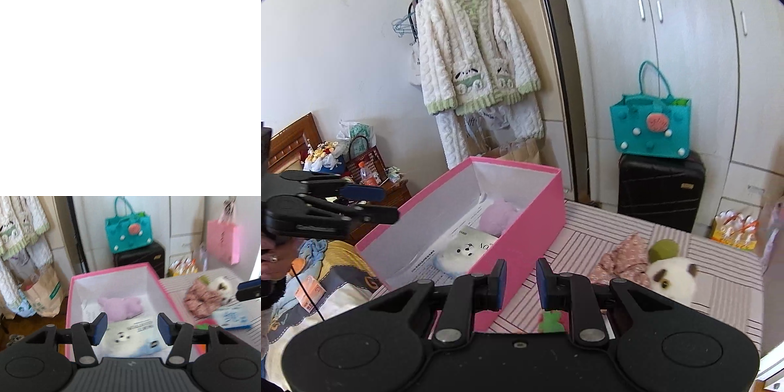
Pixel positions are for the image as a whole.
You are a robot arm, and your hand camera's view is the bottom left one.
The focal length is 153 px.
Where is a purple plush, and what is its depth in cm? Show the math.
Position in the image: (120, 305)
Opposite edges: (103, 311), (140, 303)
Apparent size = √((140 - 103)² + (311 - 303)²) = 38 px
Physical size ≈ 10.0 cm
Distance = focal length × physical size / apparent size = 153 × 10.0 / 38 = 40.3 cm
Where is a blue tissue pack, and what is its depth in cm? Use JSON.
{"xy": [231, 318], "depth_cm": 34.2}
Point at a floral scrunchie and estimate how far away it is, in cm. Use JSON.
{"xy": [201, 297], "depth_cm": 39.1}
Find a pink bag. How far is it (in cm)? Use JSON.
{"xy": [223, 242], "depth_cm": 91.8}
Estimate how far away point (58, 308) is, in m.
1.079
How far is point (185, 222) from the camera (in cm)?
116.8
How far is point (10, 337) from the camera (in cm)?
98.7
